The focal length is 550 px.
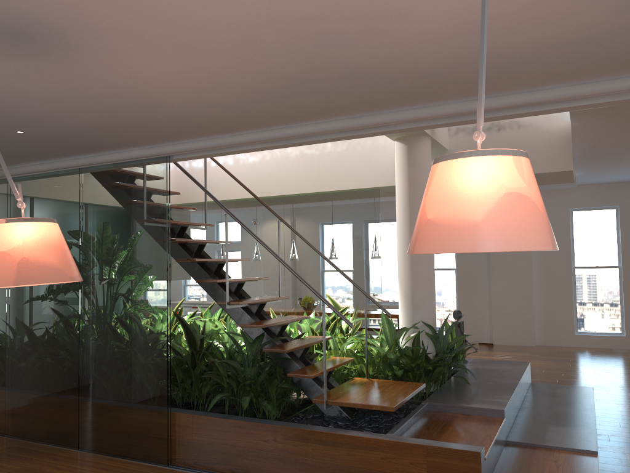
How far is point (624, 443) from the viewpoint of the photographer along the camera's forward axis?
4295mm

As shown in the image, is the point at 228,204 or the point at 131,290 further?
the point at 228,204

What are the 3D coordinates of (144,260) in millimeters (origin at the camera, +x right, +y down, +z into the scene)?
(-1291, 184, 4140)

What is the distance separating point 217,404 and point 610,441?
10.4 ft

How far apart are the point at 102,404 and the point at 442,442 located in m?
2.63

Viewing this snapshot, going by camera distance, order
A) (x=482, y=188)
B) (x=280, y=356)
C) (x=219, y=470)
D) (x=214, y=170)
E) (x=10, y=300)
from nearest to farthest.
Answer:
(x=482, y=188), (x=219, y=470), (x=280, y=356), (x=10, y=300), (x=214, y=170)

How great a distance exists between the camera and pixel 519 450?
3808mm

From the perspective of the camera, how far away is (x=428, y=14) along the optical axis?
78.1 inches

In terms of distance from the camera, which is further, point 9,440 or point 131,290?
point 9,440

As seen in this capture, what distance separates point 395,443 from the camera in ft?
10.8

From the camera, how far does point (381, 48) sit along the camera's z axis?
2292 mm

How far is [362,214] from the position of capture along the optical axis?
6.02 meters

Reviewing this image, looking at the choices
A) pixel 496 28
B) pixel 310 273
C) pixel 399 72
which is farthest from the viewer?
pixel 310 273

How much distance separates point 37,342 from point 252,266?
261 cm

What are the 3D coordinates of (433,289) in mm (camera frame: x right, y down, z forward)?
(1041, 468, 4796)

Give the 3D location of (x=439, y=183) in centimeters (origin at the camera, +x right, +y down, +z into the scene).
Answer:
(29, -12, 129)

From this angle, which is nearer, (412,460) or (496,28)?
(496,28)

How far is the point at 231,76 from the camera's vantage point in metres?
2.58

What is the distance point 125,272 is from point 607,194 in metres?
8.00

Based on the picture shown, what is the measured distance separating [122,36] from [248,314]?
2.61 meters

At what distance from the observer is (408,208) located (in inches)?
189

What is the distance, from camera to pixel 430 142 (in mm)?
4899

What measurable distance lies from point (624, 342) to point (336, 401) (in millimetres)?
7136
